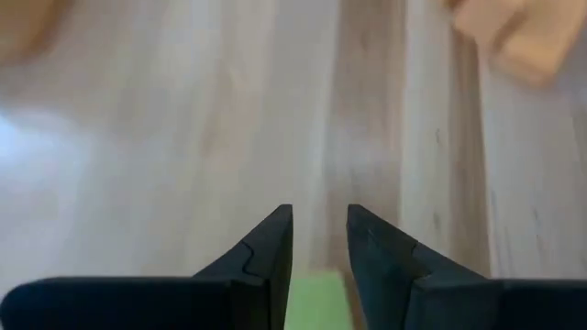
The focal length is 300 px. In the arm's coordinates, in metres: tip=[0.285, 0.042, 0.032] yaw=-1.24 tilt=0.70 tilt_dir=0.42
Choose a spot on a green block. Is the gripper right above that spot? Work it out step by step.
Green block: at (318, 311)
Spot straight below the gripper: (322, 234)
Gap right in the picture ≈ -0.003 m
Gap up in the picture ≈ -0.035 m
Picture right, in the arm's axes = (cos(yaw), sin(yaw)) = (cos(-1.24), sin(-1.24)) = (0.325, -0.946)
Picture up, in the arm's axes = (-sin(yaw), cos(yaw)) = (0.946, 0.325)
Move = gap right × picture right + gap up × picture up = -0.003 × (0.325, -0.946) + (-0.035) × (0.946, 0.325) = (-0.034, -0.009) m
Goal = tip + move = (0.285, 0.042) + (-0.034, -0.009) = (0.251, 0.033) m
Distance to move = √((-0.034)² + (-0.009)²) = 0.035 m
Lined up (within 0.02 m)? 0.035 ≥ 0.02, so no
